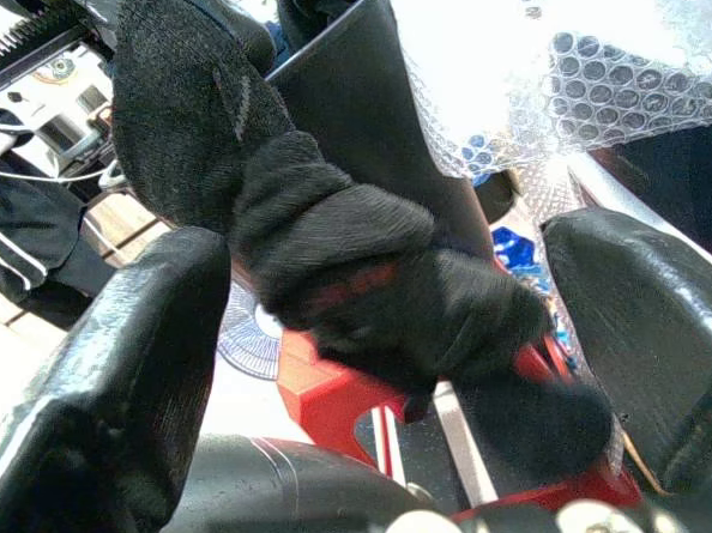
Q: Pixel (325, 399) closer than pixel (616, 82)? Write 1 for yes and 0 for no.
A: 0
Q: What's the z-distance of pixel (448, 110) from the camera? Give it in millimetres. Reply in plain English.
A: Pixel (448, 110) sits about 226 mm away.
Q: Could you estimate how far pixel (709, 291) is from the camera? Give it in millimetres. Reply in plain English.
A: Close to 62 mm.
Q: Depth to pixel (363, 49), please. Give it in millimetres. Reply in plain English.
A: The depth is 289 mm.
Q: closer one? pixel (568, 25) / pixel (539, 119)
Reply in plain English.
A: Pixel (568, 25) is the nearer one.
